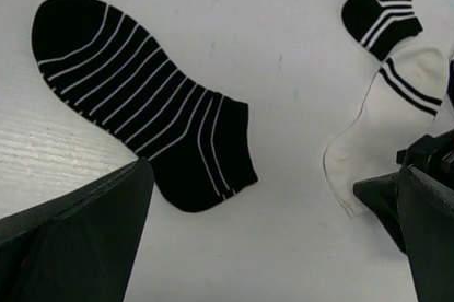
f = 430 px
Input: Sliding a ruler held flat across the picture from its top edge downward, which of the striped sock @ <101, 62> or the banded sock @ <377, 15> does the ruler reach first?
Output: The banded sock.
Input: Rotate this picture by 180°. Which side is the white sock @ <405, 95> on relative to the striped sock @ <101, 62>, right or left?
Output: Left.
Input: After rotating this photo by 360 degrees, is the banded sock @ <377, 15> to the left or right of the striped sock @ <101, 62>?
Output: Right.
